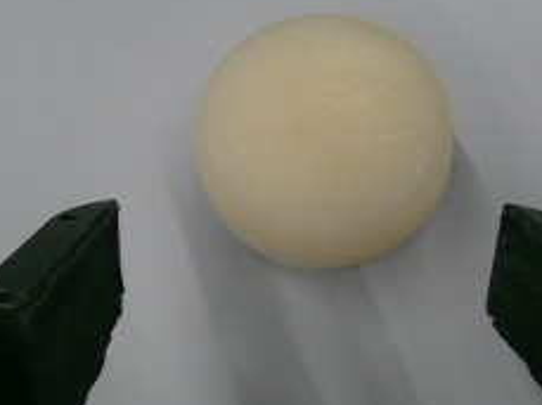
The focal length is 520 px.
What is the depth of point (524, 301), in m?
0.083
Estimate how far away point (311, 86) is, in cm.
12.5
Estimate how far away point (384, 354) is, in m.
0.138
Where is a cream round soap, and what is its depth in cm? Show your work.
Position in the image: (327, 131)
Edge pixels: (197, 140), (453, 140)
Size in the image = 453 - 197 = 256 px
Real size: about 6.2 cm
Distance from the camera = focal length * real size / size in the image = 520 * 6.2 / 256 = 12.6 cm
